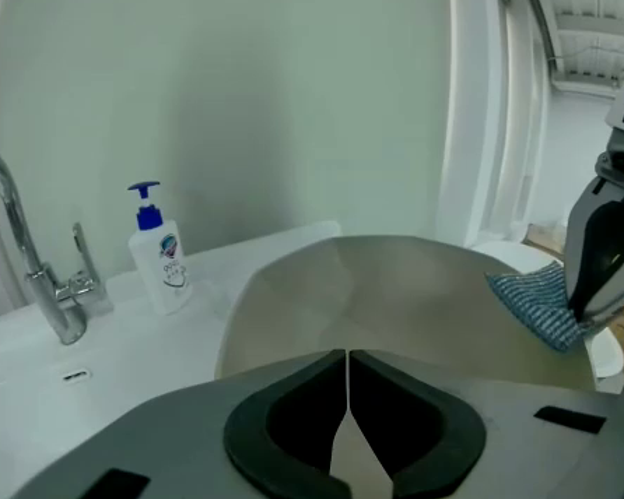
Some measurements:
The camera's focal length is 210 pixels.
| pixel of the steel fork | not in this picture |
| pixel of the soap bottle | [158, 249] |
